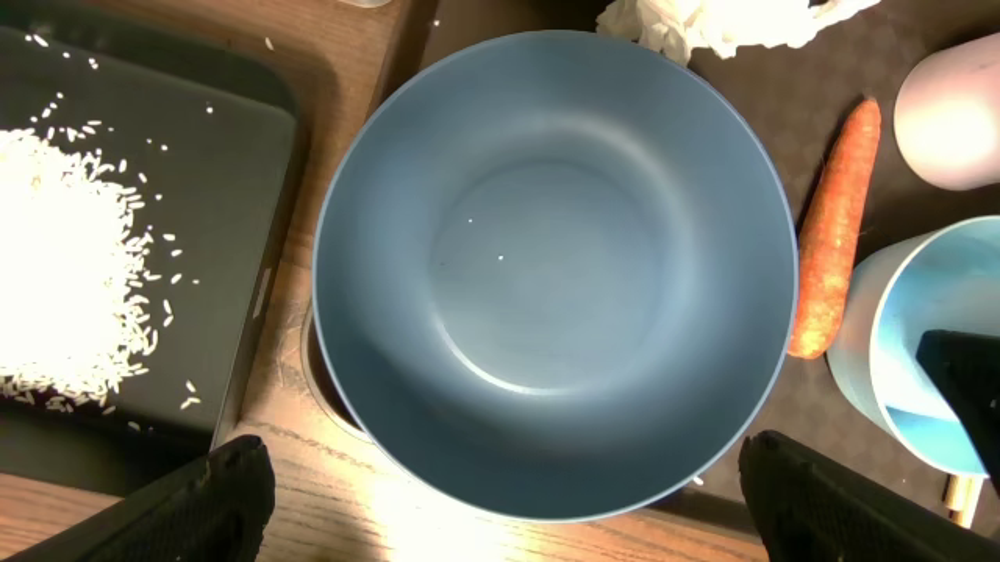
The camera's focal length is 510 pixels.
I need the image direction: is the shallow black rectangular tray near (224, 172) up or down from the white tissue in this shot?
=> down
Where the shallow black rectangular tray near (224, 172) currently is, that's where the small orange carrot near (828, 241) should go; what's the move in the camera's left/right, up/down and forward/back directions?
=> left 29.0 centimetres, up 3.2 centimetres, back 0.5 centimetres
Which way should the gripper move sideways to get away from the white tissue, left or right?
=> left
